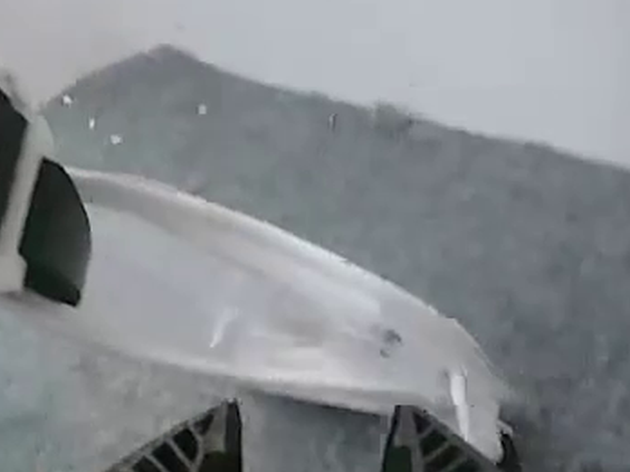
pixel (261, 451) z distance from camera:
36.2 cm
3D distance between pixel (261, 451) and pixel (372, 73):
30.1 cm
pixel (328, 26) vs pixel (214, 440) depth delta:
44.9 cm
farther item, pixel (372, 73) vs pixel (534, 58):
pixel (372, 73)
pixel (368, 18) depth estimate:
54.0 cm
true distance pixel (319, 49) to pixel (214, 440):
49.7 cm
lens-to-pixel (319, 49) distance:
58.7 cm
